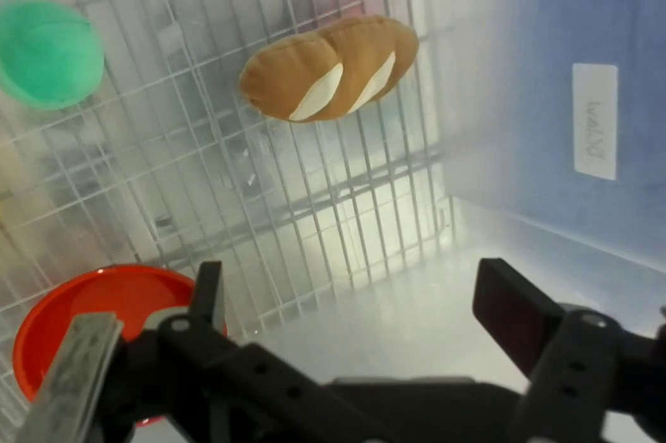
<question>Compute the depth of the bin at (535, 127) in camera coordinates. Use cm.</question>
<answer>32 cm</answer>
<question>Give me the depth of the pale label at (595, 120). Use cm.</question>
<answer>28 cm</answer>
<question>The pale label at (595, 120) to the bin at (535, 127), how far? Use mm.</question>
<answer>46 mm</answer>
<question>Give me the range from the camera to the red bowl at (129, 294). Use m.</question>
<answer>0.38 m</answer>
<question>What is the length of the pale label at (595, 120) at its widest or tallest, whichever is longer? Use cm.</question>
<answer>7 cm</answer>
